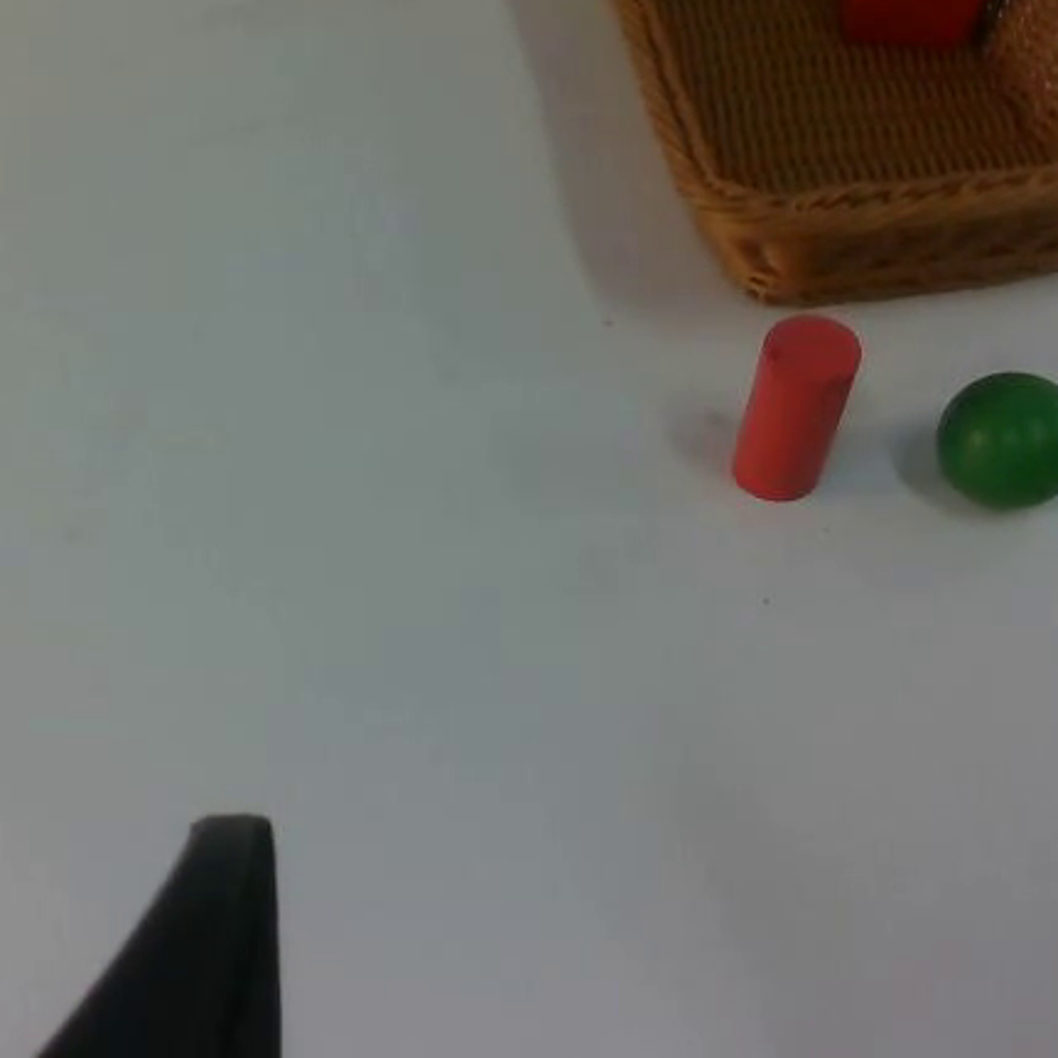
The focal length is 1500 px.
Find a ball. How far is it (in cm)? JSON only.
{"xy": [1010, 435], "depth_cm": 48.3}
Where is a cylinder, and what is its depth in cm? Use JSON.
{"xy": [794, 406], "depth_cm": 47.3}
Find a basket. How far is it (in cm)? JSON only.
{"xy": [894, 224], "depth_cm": 53.4}
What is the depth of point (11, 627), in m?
0.49
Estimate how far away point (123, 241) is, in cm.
60.6
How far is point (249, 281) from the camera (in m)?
0.59
